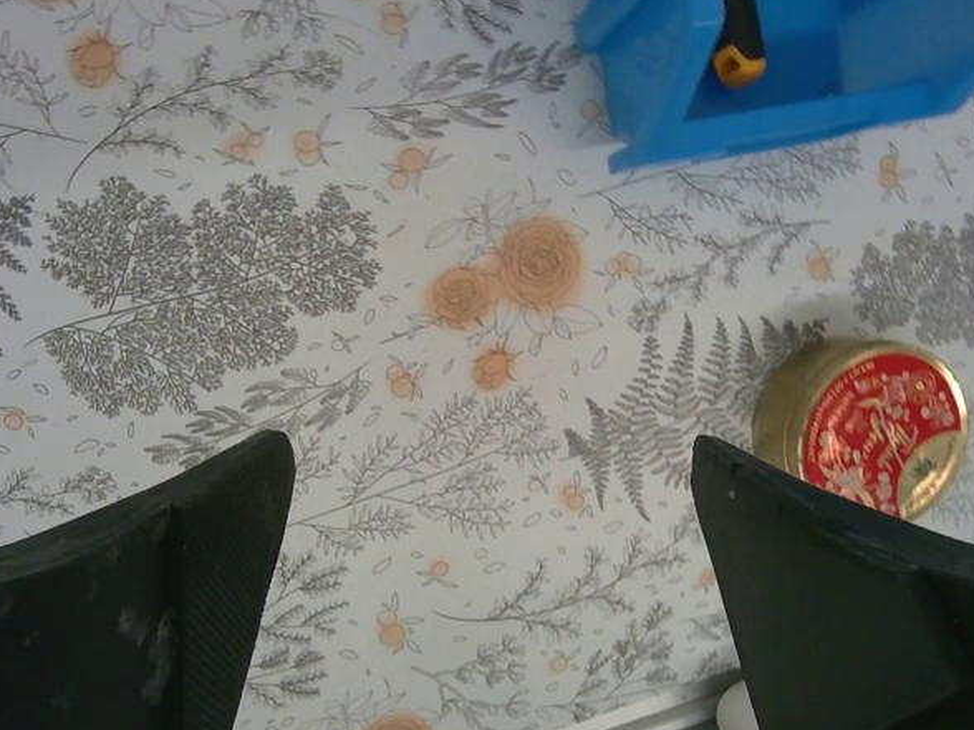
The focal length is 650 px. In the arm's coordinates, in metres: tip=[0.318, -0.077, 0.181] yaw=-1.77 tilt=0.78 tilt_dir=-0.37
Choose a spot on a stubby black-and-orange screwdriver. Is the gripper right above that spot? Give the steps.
Stubby black-and-orange screwdriver: pixel (739, 62)
Going straight down, the gripper lands at: (432, 366)
Offset right in the image ≈ 0.138 m
Offset up in the image ≈ 0.140 m
Image right, in the arm's axes = (cos(yaw), sin(yaw)) = (cos(-1.77), sin(-1.77)) = (-0.198, -0.980)
Image up, in the arm's axes = (-sin(yaw), cos(yaw)) = (0.980, -0.198)
Move = offset right × image right + offset up × image up = 0.138 × (-0.198, -0.980) + 0.140 × (0.980, -0.198) = (0.110, -0.163) m
Target = tip + move = (0.318, -0.077) + (0.110, -0.163) = (0.428, -0.240) m
Length of the move = √(0.110² + (-0.163)²) = 0.197 m
Lined up (within 0.02 m)? 0.197 ≥ 0.02, so no
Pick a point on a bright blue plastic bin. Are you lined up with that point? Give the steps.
Bright blue plastic bin: pixel (872, 45)
Going straight down, the gripper lands at: (432, 366)
Offset right in the image ≈ 0.210 m
Offset up in the image ≈ 0.155 m
Image right, in the arm's axes = (cos(yaw), sin(yaw)) = (cos(-1.77), sin(-1.77)) = (-0.198, -0.980)
Image up, in the arm's axes = (-sin(yaw), cos(yaw)) = (0.980, -0.198)
Move = offset right × image right + offset up × image up = 0.210 × (-0.198, -0.980) + 0.155 × (0.980, -0.198) = (0.110, -0.236) m
Target = tip + move = (0.318, -0.077) + (0.110, -0.236) = (0.428, -0.313) m
Length of the move = √(0.110² + (-0.236)²) = 0.260 m
Lined up (within 0.02 m)? 0.260 ≥ 0.02, so no
